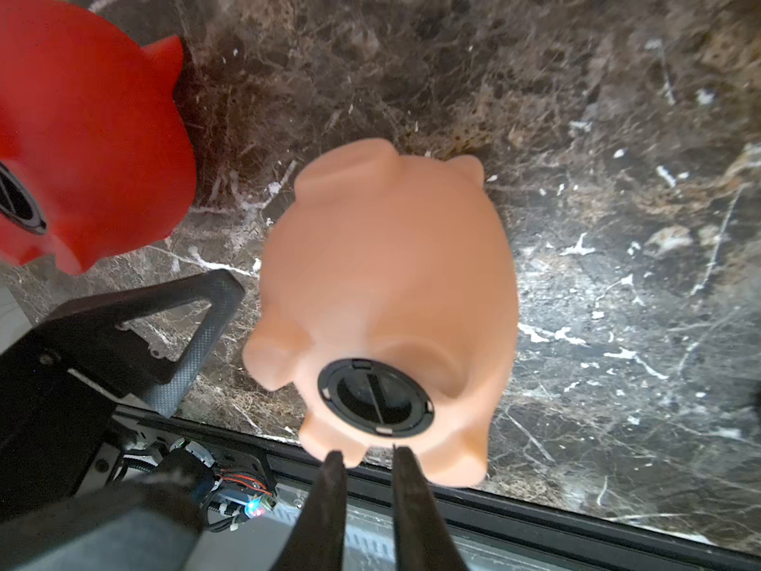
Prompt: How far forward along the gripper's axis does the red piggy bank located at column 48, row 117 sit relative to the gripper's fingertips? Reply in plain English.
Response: Along where the gripper points, the separation between its tips and the red piggy bank located at column 48, row 117 is 7.8 centimetres.

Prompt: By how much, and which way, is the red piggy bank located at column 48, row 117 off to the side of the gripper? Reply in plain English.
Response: Measured left/right from the fingertips, the red piggy bank located at column 48, row 117 sits 13.0 centimetres to the left.

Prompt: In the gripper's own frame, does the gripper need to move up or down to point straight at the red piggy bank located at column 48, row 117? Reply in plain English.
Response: For pointing at the red piggy bank located at column 48, row 117, the required vertical shift in the gripper's frame is up.

